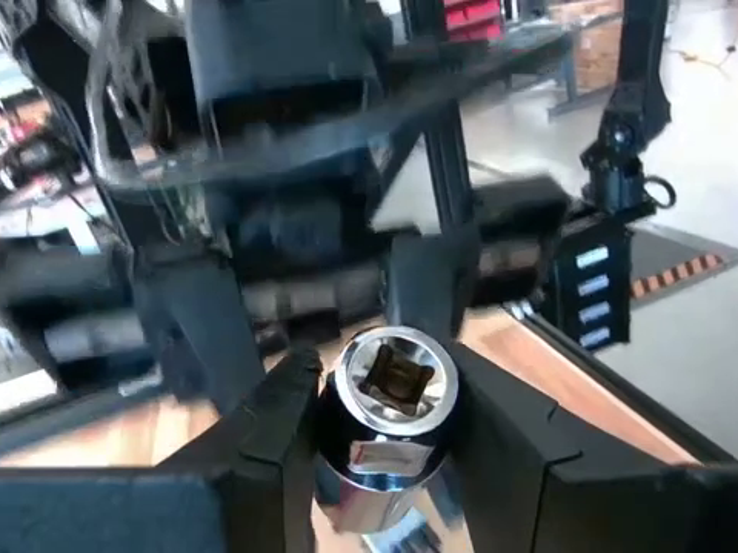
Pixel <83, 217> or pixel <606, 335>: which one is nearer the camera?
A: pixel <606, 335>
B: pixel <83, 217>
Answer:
A
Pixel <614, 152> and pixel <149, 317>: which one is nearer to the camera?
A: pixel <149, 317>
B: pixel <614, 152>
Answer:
A
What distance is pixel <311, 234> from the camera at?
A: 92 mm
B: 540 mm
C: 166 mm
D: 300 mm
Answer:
C
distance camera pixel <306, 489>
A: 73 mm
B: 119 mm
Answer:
A
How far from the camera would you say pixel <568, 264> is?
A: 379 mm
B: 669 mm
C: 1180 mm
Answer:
B
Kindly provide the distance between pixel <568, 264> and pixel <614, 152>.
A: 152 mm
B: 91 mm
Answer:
A
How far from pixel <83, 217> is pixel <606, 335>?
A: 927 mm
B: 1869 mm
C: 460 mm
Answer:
B
